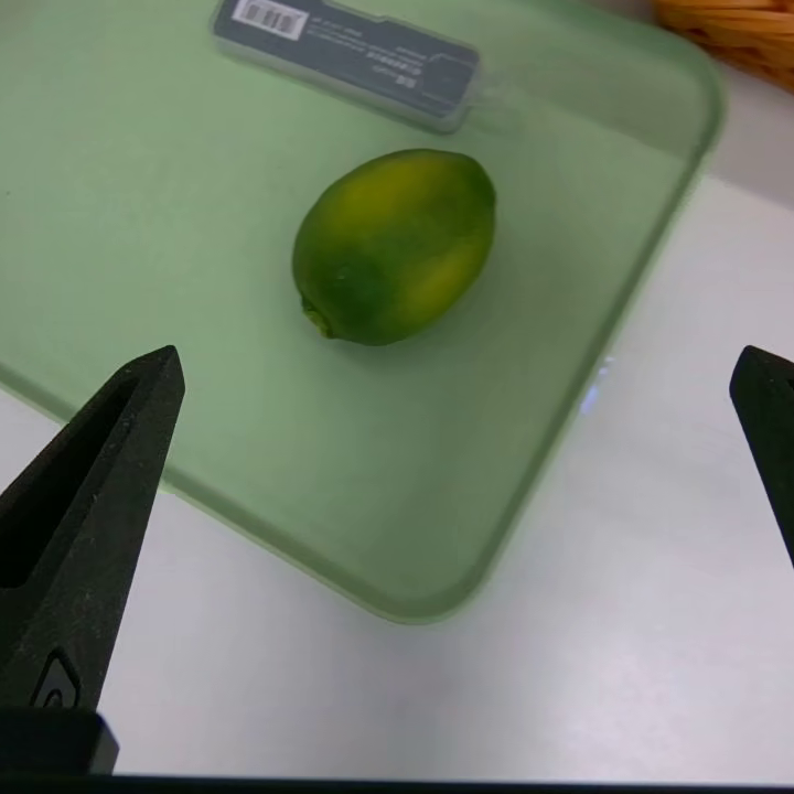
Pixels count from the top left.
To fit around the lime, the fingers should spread 8.5 centimetres.
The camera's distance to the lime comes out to 25.6 centimetres.
